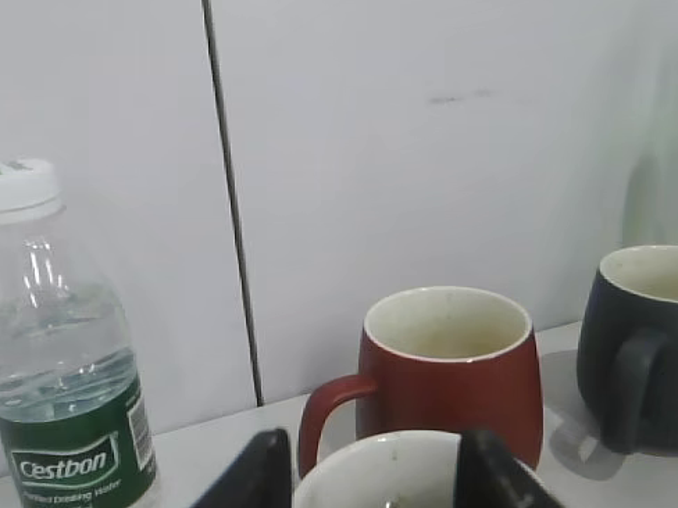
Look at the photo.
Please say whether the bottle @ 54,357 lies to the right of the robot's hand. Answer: No.
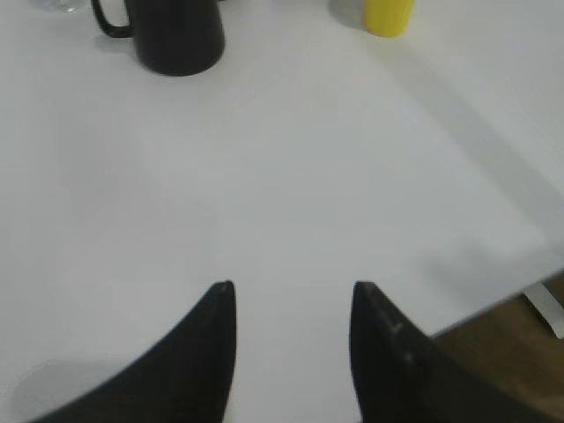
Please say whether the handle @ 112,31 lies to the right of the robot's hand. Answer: No.
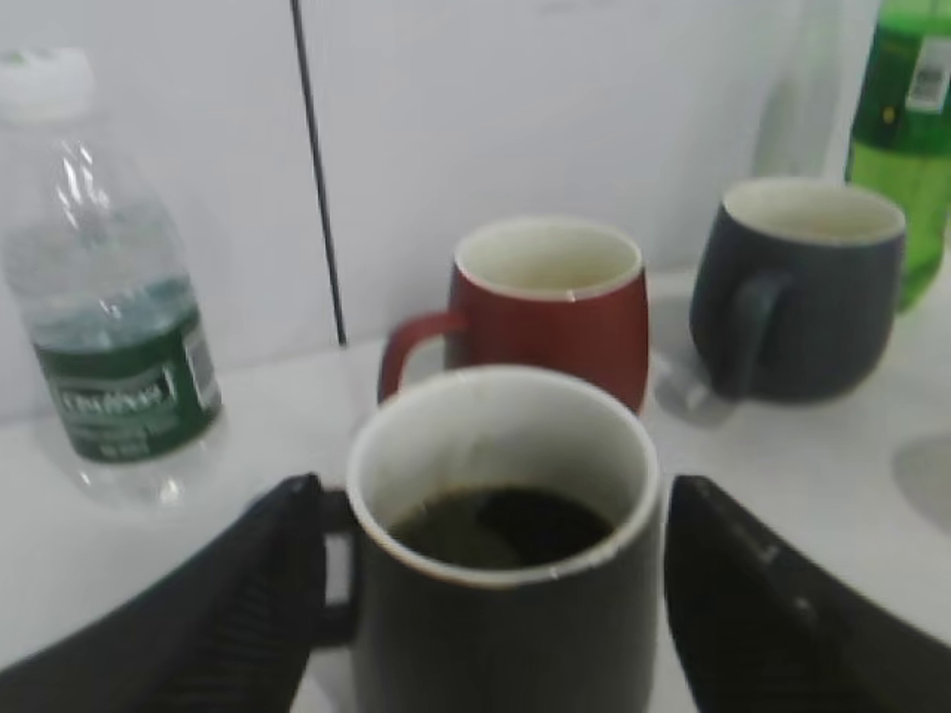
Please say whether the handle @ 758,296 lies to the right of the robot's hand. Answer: Yes.
